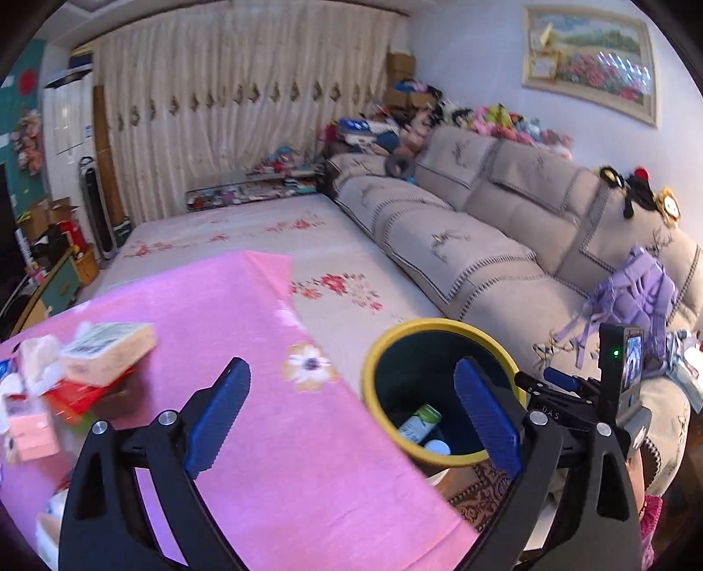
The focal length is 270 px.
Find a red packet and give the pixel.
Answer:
(76,397)

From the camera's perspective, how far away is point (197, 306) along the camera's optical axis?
326mm

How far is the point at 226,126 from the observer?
206.9cm

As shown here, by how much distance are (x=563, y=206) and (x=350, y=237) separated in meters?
1.27

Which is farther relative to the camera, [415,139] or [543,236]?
[415,139]

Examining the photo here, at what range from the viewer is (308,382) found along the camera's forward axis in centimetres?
26.3

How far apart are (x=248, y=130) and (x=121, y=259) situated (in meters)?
1.67

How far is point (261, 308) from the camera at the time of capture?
33.5 centimetres

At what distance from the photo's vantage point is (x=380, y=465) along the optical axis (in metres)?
0.20

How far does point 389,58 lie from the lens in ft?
6.61

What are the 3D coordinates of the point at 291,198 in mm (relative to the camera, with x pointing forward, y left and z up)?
(2269, 502, 806)

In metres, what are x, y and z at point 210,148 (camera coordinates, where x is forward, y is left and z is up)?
(2.152, 1.359, 1.385)

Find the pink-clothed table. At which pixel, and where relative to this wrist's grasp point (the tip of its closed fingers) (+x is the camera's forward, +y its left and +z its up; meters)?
(285, 446), offset (0.074, 0.055, -0.104)

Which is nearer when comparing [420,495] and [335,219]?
[420,495]

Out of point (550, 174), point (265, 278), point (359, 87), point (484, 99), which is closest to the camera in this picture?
point (265, 278)

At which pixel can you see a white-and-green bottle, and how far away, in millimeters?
(419,422), 448 millimeters

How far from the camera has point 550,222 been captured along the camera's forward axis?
1.05 meters

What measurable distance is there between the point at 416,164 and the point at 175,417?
88.04 inches

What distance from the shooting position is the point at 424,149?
6.411ft

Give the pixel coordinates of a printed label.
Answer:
(107,348)

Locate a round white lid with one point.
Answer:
(438, 447)

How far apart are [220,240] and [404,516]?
69.36 inches

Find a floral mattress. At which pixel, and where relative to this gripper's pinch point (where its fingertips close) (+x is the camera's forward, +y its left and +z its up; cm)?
[246,237], offset (150.2, 65.5, 36.8)
